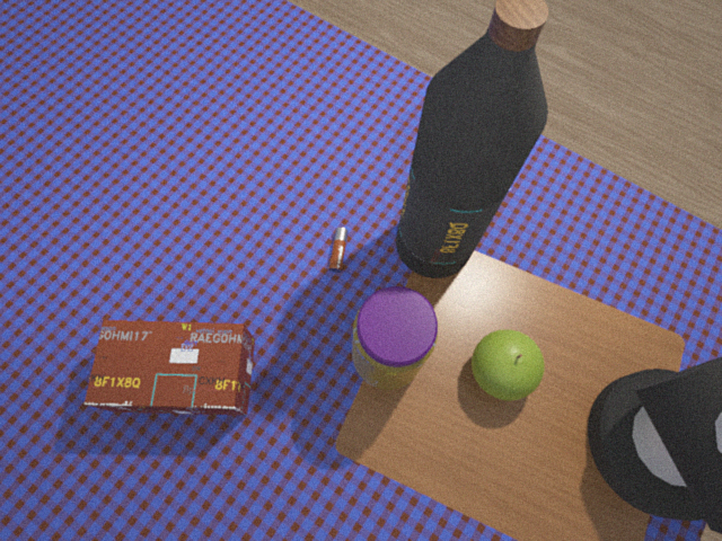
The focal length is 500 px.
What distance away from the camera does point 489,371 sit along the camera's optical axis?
18.19 inches

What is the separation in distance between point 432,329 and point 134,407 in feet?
0.903

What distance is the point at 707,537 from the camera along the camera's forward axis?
3.861ft

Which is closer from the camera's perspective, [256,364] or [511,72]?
[511,72]

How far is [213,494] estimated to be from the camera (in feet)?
1.528

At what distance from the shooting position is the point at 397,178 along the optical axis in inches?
23.61

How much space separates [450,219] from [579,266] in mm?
223

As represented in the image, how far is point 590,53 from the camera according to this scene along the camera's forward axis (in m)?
1.738

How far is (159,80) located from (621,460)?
68.3cm

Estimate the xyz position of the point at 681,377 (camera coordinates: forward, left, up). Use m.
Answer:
(0.369, -0.239, -0.079)

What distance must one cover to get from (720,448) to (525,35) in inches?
12.32

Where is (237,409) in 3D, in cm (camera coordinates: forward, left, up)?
(44.8, 11.2, -12.6)

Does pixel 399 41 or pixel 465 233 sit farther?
pixel 399 41

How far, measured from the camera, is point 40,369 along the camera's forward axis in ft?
1.657

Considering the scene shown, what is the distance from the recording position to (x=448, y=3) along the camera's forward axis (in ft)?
5.946

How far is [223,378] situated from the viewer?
17.51 inches

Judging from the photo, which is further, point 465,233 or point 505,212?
point 505,212
